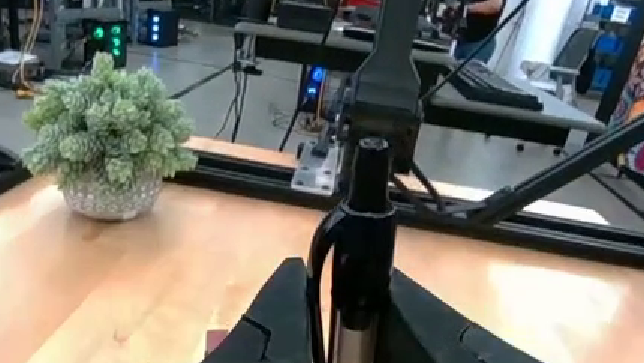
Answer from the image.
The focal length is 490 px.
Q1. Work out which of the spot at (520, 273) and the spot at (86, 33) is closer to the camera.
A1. spot at (520, 273)

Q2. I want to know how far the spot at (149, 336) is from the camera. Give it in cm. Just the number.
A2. 32.3

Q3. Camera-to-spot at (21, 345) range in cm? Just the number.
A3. 29.5

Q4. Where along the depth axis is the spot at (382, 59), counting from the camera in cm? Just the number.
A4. 52.2

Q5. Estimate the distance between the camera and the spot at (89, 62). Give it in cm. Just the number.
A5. 443.0

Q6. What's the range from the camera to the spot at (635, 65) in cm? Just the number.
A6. 387.6

